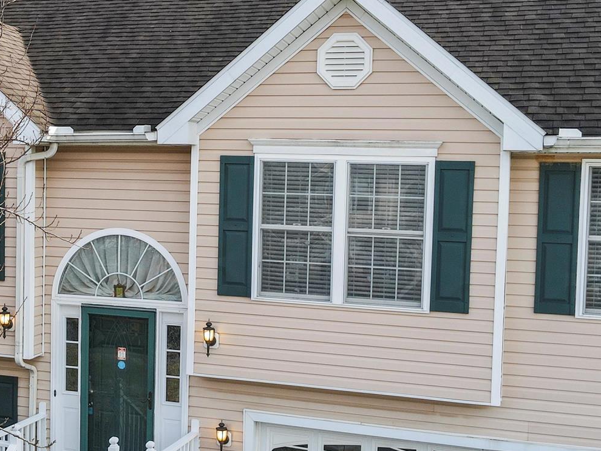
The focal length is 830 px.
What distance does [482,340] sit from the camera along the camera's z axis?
27.9 ft

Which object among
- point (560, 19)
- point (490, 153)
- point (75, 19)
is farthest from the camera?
point (75, 19)

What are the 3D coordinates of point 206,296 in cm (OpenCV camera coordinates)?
(-106, 80, 920)

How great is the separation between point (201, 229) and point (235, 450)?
2570mm

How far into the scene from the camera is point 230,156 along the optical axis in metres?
9.10

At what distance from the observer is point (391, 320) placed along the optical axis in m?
8.73

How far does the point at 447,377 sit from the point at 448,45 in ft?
12.8

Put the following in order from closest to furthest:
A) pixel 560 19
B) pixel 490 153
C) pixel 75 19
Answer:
pixel 490 153, pixel 560 19, pixel 75 19

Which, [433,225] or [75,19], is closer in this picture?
[433,225]

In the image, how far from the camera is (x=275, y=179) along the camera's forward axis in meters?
9.07

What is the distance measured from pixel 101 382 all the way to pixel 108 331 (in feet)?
2.10

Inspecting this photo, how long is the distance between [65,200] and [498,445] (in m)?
5.70

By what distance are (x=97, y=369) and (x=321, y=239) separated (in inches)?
128

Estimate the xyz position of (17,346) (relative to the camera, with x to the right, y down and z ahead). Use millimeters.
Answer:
(-3365, 1447, 9552)

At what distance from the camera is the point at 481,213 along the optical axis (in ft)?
27.9

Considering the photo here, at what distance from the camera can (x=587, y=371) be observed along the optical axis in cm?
858

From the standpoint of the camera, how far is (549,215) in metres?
8.63

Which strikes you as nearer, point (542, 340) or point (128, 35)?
point (542, 340)

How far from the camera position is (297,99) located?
8949 millimetres

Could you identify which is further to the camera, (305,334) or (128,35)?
(128,35)

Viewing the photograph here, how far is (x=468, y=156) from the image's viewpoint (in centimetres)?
853

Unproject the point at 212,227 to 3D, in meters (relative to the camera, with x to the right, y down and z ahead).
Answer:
(-0.99, 0.03, 9.17)

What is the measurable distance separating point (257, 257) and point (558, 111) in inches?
136
